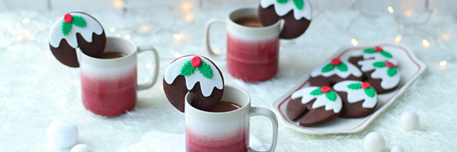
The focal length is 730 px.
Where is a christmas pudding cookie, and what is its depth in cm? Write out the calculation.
Pixel: (194, 82)
Edges: (163, 75), (223, 90)
Apparent size = √((223 - 163)² + (90 - 75)²) = 62 px
Physical size ≈ 7.7 cm
Distance from the camera = focal length · physical size / apparent size = 730 · 7.7 / 62 = 90.7 cm
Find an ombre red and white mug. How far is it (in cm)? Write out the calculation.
Pixel: (113, 78)
Edges: (89, 110), (144, 46)
Apparent size = √((144 - 89)² + (110 - 46)²) = 84 px
Physical size ≈ 12.2 cm
Distance from the camera = focal length · physical size / apparent size = 730 · 12.2 / 84 = 106.0 cm
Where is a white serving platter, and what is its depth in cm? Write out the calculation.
Pixel: (384, 99)
Edges: (286, 125), (422, 62)
Apparent size = √((422 - 286)² + (125 - 62)²) = 150 px
Physical size ≈ 23.0 cm
Distance from the camera = focal length · physical size / apparent size = 730 · 23.0 / 150 = 111.9 cm
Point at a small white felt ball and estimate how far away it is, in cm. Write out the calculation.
Pixel: (62, 134)
Edges: (47, 129), (77, 138)
Apparent size = √((77 - 47)² + (138 - 129)²) = 31 px
Physical size ≈ 4.2 cm
Distance from the camera = focal length · physical size / apparent size = 730 · 4.2 / 31 = 98.9 cm
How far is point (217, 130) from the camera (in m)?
0.900
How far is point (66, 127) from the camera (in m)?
0.988
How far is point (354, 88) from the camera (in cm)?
109.3
